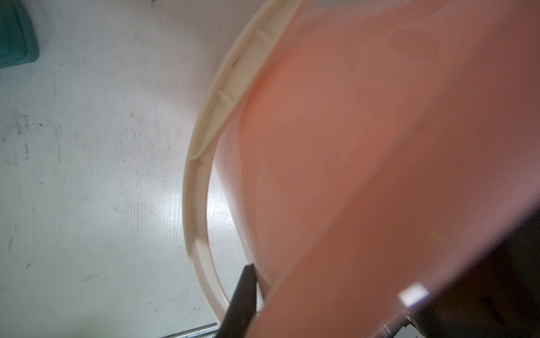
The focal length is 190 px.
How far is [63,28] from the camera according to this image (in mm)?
166

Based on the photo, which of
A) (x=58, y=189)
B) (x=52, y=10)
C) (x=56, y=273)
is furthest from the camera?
(x=56, y=273)

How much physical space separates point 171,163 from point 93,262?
5.79 inches

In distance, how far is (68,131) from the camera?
187 millimetres

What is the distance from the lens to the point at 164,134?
0.222 m

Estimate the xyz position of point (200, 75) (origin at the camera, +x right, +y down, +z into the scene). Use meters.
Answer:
(-0.079, -0.101, 0.220)

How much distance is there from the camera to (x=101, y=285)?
0.241m

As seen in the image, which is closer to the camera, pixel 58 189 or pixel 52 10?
pixel 52 10

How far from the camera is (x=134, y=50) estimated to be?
0.189 meters

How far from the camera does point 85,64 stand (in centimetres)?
17.8

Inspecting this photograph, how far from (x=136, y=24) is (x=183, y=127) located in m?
0.099

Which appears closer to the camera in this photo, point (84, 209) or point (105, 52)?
point (105, 52)

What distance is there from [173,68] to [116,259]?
0.765ft

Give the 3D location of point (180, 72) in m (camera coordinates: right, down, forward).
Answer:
(-0.099, -0.100, 0.211)

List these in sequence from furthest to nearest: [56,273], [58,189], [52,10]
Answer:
1. [56,273]
2. [58,189]
3. [52,10]

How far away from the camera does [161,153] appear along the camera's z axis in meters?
0.226

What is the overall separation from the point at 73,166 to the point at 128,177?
4.8 centimetres

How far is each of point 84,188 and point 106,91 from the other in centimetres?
10.1

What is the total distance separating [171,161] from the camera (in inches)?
9.20

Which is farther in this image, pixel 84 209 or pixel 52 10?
pixel 84 209

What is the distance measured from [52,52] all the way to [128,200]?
14.7 cm

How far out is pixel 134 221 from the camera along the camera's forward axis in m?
0.236

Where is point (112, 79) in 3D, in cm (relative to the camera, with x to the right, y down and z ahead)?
(-15.7, -8.3, 18.9)
